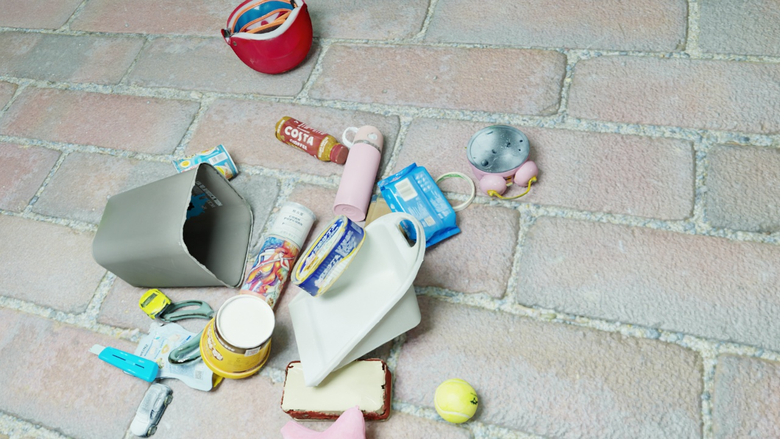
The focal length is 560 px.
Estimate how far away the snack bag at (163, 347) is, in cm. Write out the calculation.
Opposite edges: (141, 337), (221, 380)
Physical span ~ 16.2 cm
Span in pixels = sqrt((221 - 141)**2 + (380 - 337)**2) = 91 px
Distance from the camera = focal length * physical span / span in pixels = 560 * 16.2 / 91 = 99.7 cm
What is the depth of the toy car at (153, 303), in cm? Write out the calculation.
Opposite edges: (163, 293), (144, 312)
Physical span ~ 5.1 cm
Span in pixels = sqrt((163 - 144)**2 + (312 - 293)**2) = 27 px
Distance from the camera = focal length * physical span / span in pixels = 560 * 5.1 / 27 = 105.8 cm
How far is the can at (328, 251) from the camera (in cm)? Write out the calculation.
Opposite edges: (354, 222), (302, 289)
Physical span ~ 14.6 cm
Span in pixels = sqrt((354 - 302)**2 + (289 - 222)**2) = 85 px
Distance from the camera = focal length * physical span / span in pixels = 560 * 14.6 / 85 = 96.2 cm
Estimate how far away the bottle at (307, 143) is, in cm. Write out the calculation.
Opposite edges: (275, 124), (347, 157)
Physical span ~ 16.7 cm
Span in pixels = sqrt((347 - 275)**2 + (157 - 124)**2) = 79 px
Distance from the camera = focal length * physical span / span in pixels = 560 * 16.7 / 79 = 118.4 cm
